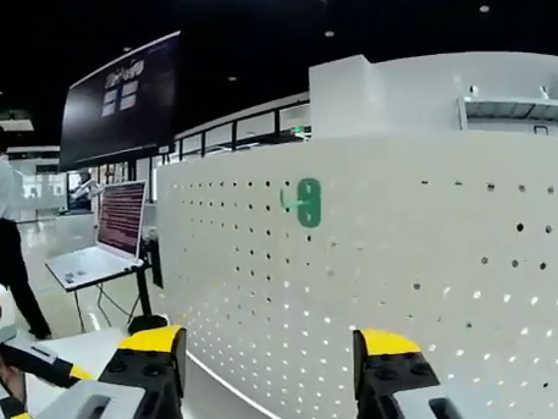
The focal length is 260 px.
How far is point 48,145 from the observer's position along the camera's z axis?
12.807ft

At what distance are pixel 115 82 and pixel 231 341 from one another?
776 mm

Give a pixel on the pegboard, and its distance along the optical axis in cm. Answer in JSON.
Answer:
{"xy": [446, 264], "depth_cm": 15.9}

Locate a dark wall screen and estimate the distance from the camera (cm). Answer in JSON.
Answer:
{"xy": [122, 99], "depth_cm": 60.0}

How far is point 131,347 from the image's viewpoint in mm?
74

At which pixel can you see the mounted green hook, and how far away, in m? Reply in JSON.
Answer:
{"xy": [307, 203], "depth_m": 0.237}

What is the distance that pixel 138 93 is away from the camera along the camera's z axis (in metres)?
0.583

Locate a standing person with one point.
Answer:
[0, 233]

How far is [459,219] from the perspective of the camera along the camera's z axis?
15.2 cm

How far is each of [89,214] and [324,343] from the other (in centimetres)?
448.2

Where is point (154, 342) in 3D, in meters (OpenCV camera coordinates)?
(-0.049, 0.053, 0.084)

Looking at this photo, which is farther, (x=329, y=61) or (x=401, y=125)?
(x=329, y=61)

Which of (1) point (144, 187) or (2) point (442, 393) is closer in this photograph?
(2) point (442, 393)

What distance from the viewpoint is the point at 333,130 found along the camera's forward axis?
107.67 inches

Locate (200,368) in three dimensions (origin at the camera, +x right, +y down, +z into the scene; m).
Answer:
(-0.142, 0.297, 0.400)

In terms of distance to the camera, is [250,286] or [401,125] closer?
[250,286]

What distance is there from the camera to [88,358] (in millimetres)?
349

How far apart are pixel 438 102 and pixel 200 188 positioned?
2.683 metres

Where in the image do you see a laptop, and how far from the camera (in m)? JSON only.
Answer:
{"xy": [110, 233], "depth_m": 0.755}

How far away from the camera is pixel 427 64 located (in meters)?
2.090

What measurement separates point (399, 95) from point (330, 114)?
2.706 ft

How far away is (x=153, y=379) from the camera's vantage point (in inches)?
2.40
